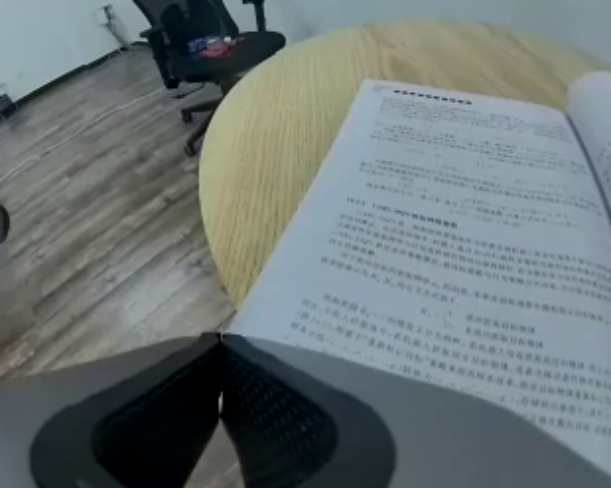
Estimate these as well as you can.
- the spot at column 202, row 304 camera distance (centimetres): 92.6
- the book @ column 493, row 239 depth (centimetres): 14.5
- distance camera to the spot at column 217, row 87 (centimetres): 181.6
